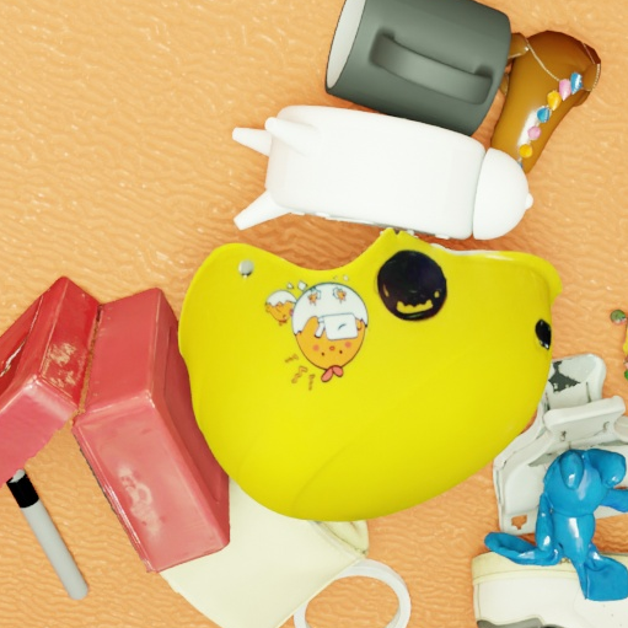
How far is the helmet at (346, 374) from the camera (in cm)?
68.6
